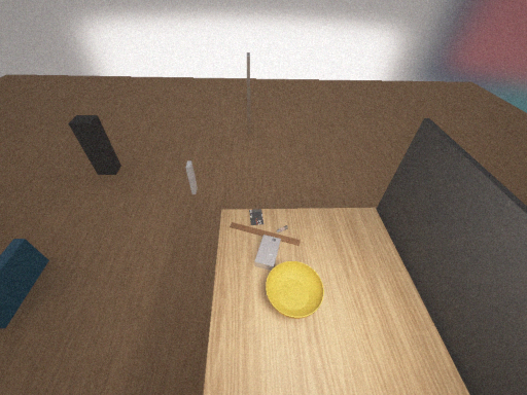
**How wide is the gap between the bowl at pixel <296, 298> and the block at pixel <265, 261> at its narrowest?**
1.6 cm

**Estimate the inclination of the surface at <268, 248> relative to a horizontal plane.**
0 degrees

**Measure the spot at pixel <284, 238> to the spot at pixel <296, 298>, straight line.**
23.7 cm

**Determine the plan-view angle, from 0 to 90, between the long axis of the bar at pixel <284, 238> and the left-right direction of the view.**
17 degrees

